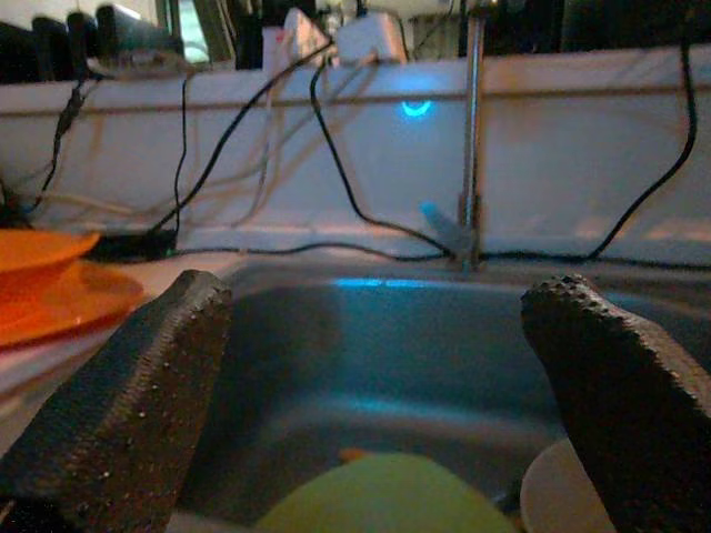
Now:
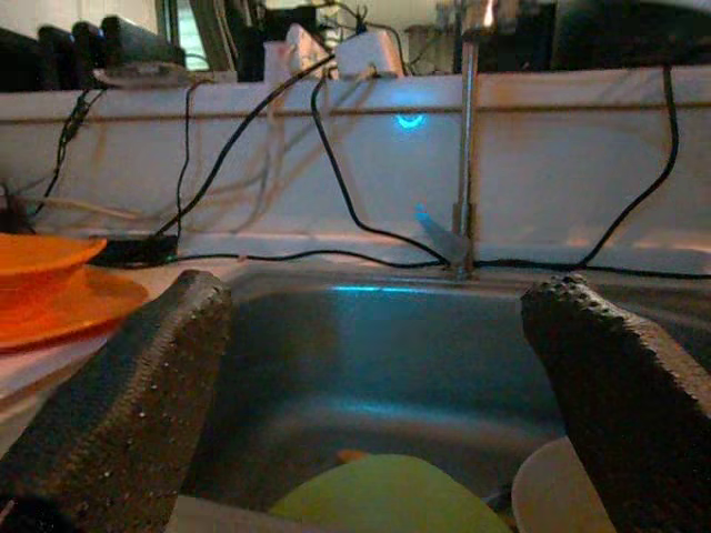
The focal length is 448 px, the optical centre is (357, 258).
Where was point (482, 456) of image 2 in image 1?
[489, 455]
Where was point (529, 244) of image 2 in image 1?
[537, 236]
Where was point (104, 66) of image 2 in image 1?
[98, 55]
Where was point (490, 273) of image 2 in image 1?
[497, 266]
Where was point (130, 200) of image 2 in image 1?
[128, 193]
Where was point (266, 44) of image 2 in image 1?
[264, 31]
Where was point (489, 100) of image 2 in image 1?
[495, 85]
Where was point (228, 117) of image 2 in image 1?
[225, 106]
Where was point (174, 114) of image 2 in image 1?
[171, 105]
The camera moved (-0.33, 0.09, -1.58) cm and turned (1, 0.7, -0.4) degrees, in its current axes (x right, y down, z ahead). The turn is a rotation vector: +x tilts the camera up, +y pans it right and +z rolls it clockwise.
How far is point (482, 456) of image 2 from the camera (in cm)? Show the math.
Same point in image 1: (489, 455)
Lens distortion: small
With the camera's turn undone = (489, 455) rotated by (-1, -0.7, 0.4) degrees = (483, 465)
Disparity in y = 465 − 456 = 9 px, too small to triangulate
Depth ≈ 47.2 cm
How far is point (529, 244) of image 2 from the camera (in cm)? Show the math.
Same point in image 1: (537, 236)
Lens distortion: small
With the camera's turn undone = (537, 236) rotated by (-1, -0.7, 0.4) degrees = (531, 245)
Disparity in x = 531 − 529 = 2 px, too small to triangulate
Depth ≈ 55.8 cm
